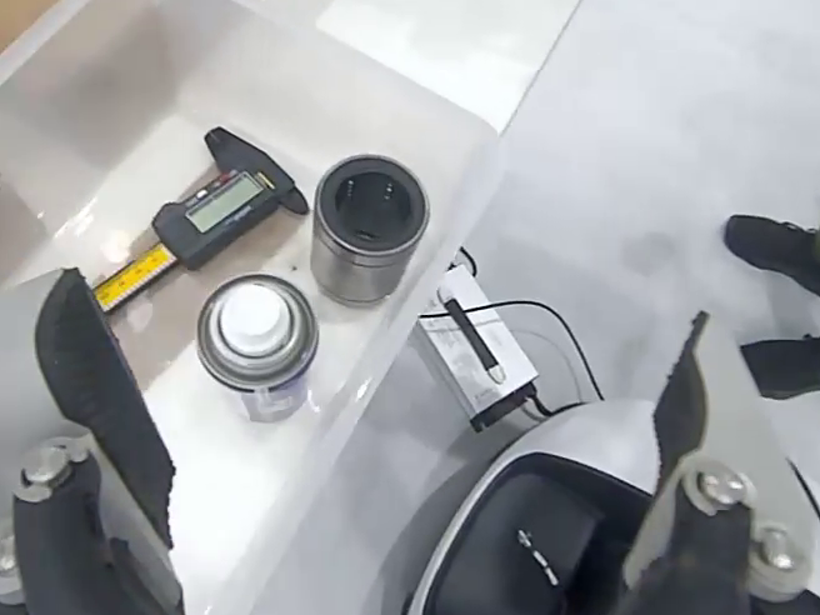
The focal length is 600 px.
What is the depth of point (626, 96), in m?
1.388
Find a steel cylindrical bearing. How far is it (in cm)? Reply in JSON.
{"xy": [368, 234], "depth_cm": 28.5}
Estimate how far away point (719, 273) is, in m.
1.249
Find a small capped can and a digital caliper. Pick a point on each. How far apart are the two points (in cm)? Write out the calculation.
Small capped can: pixel (255, 345), depth ≈ 20.1 cm
Digital caliper: pixel (209, 226), depth ≈ 30.8 cm
Gap in the image plane ≈ 7.4 cm
Depth gap = 30.8 - 20.1 = 10.7 cm
Straight-line distance = sqrt(gap in the image plane^2 + depth gap^2) = sqrt(7.4^2 + 10.7^2) = 13.0 cm
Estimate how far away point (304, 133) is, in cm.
33.0
